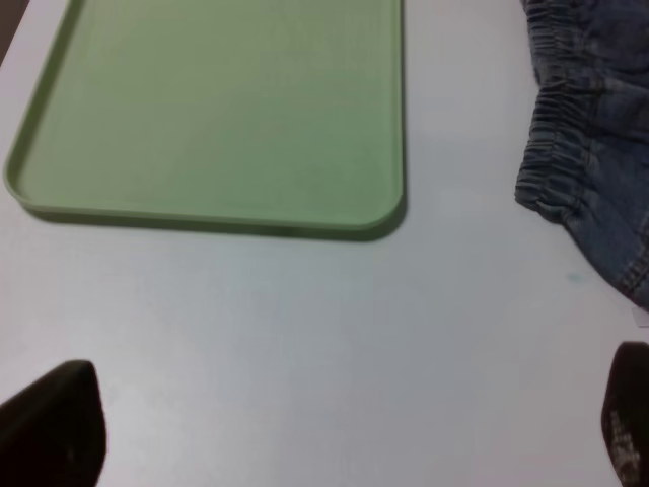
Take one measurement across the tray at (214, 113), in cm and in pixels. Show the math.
Real span ≈ 26.5 cm
Edge pixels: (23, 120), (403, 120)
Span in pixels = 403 - 23 = 380 px
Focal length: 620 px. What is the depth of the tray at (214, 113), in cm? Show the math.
Depth = focal length * real span / span in pixels = 620 * 26.5 / 380 = 43.2 cm
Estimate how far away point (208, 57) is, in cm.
47.4
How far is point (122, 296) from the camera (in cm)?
37.7
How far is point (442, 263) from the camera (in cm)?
39.8
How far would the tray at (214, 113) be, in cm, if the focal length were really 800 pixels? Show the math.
Depth = focal length * real span / span in pixels = 800 * 26.5 / 380 = 55.8 cm
